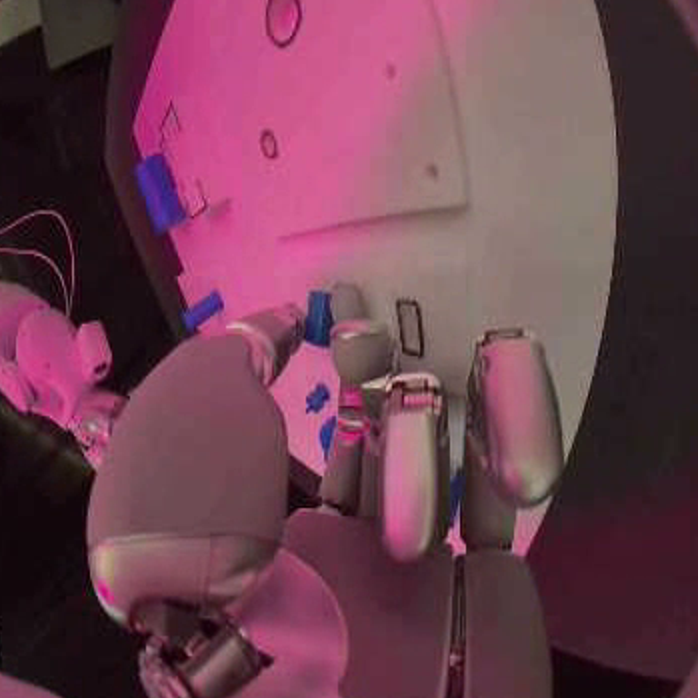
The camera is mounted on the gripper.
Prompt: which is nearer, the spot at [271, 199] or the spot at [145, 103]
Response: That would be the spot at [271, 199].

Prompt: Estimate the camera's range to the spot at [529, 207].
Response: Looks like 7.4 centimetres.

Prompt: What's the depth to the spot at [269, 285]?
Response: Looks like 18.2 centimetres.

Prompt: Say the depth of the spot at [527, 217].
Response: I'd estimate 7.6 centimetres.

Prompt: I want to know how far the spot at [387, 301] is from the camera.
Response: Somewhere near 12.5 centimetres.

Prompt: Range to the spot at [441, 81]?
Response: Roughly 6.9 centimetres from the viewpoint.

Prompt: What is the distance between the spot at [441, 81] and the spot at [529, 207], measured point to point?
Response: Close to 4.2 centimetres.

Prompt: Can you measure the spot at [271, 199] to the spot at [387, 301]?
Response: I get 7.8 centimetres.

